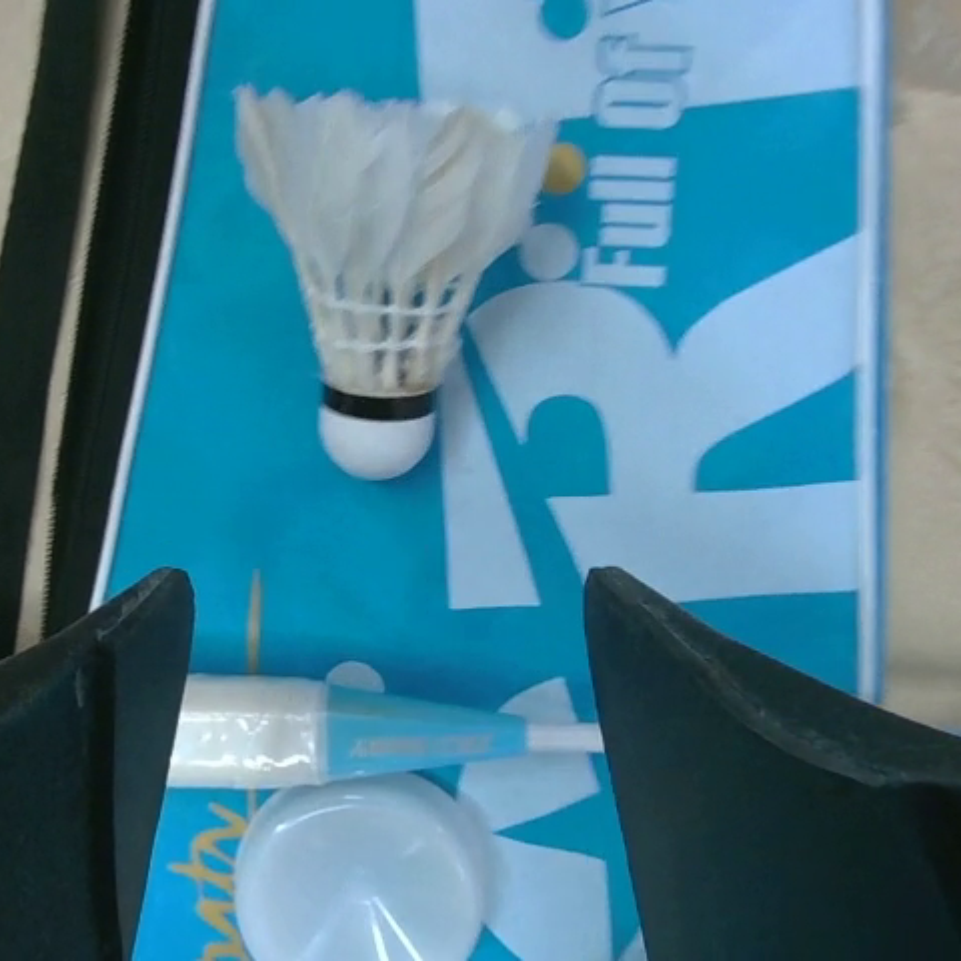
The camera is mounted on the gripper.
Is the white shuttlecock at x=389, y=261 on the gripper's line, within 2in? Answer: Yes.
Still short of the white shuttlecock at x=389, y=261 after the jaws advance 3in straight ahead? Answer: No.
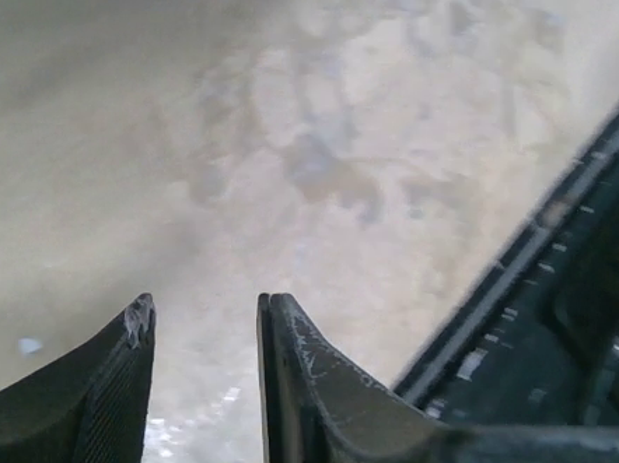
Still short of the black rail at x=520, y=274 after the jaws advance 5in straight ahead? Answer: No.
